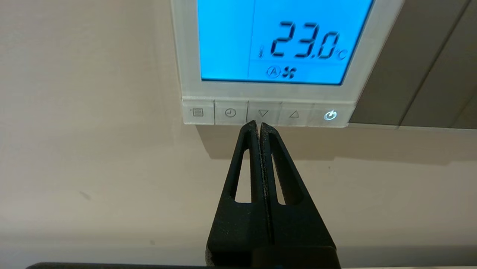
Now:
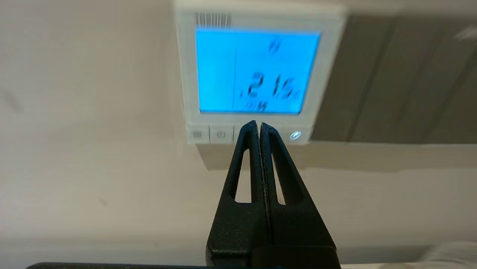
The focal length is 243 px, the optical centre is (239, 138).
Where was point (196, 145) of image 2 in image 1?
[197, 126]
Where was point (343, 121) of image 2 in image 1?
[397, 97]
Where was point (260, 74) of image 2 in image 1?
[290, 25]
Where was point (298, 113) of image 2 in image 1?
[338, 84]
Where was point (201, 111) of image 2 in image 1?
[203, 80]
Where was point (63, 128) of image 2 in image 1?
[20, 103]
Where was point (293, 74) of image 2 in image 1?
[338, 24]
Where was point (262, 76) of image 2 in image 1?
[293, 27]
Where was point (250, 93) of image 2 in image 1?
[274, 53]
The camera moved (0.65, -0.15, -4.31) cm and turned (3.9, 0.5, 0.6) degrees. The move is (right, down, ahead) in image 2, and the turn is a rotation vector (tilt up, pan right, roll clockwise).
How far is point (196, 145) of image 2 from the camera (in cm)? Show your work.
Match in image 1: (197, 126)
Lens distortion: small
With the camera's turn undone = (197, 126) rotated by (-3.9, -0.5, -0.6) degrees = (195, 143)
Disparity in y = 143 - 145 = -2 px, too small to triangulate
Estimated depth: about 19.2 cm
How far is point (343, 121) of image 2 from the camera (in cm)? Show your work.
Match in image 1: (397, 97)
Lens distortion: small
With the camera's turn undone = (397, 97) rotated by (-3.9, -0.5, -0.6) degrees = (392, 112)
Disparity in x = 392 - 343 = 49 px
Pixels from centre = 392 - 239 = 153 px
Depth = (focal length * move right - pixels from centre * move ahead) / disparity = (243 * 0.65 - 153 * (-4.31)) / 49 = (157.95 - (-659.43)) / 49 = 817.38 / 49 = 16.7 cm
